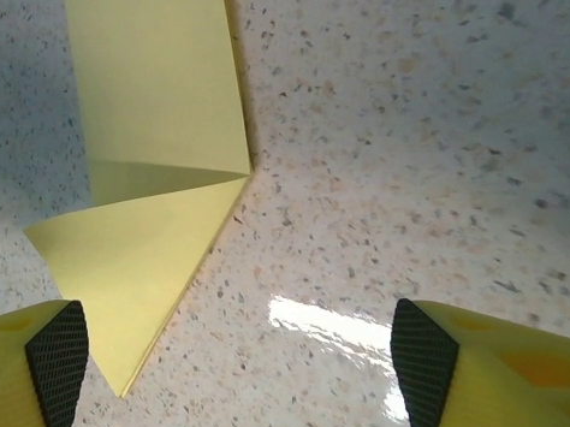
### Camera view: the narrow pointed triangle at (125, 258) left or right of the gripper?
In the photo, the narrow pointed triangle at (125, 258) is found to the left of the gripper.

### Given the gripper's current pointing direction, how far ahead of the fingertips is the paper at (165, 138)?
Measured along the approach axis, the fingertips are short of the paper by 105mm.

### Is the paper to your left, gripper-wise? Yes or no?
yes

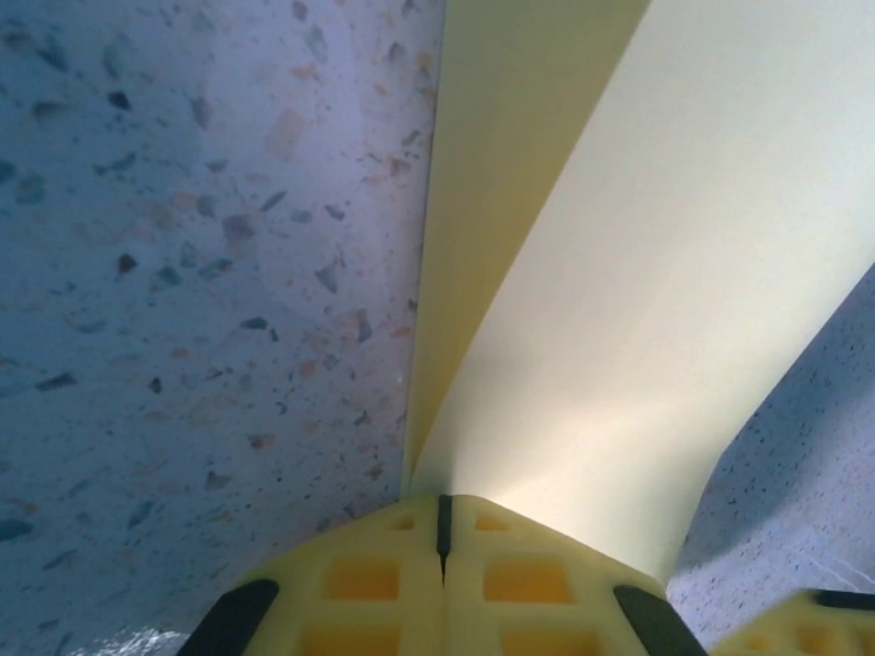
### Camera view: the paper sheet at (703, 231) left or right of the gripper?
In the photo, the paper sheet at (703, 231) is found to the right of the gripper.

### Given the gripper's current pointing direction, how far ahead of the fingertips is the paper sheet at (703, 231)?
Measured along the approach axis, the fingertips are short of the paper sheet at (703, 231) by 37mm.

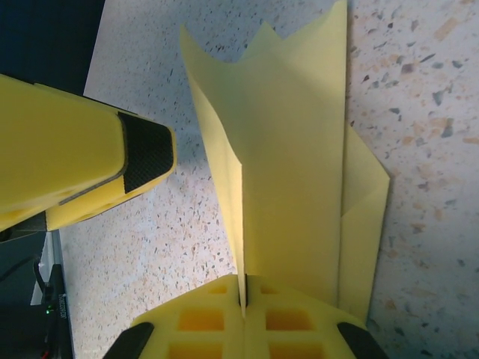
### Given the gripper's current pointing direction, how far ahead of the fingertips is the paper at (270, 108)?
Measured along the approach axis, the fingertips are short of the paper at (270, 108) by 45mm.

